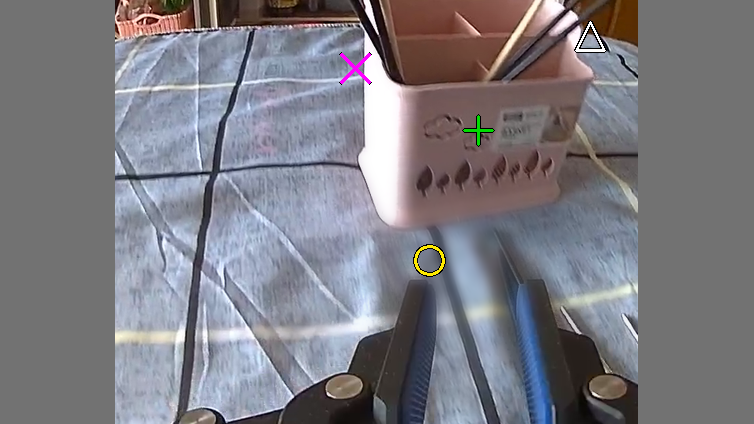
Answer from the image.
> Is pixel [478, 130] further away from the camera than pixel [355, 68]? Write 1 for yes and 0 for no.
0
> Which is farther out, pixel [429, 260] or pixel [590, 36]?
pixel [590, 36]
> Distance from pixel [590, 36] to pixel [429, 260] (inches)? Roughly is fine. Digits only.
20
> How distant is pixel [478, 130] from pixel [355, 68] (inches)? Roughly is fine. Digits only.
10
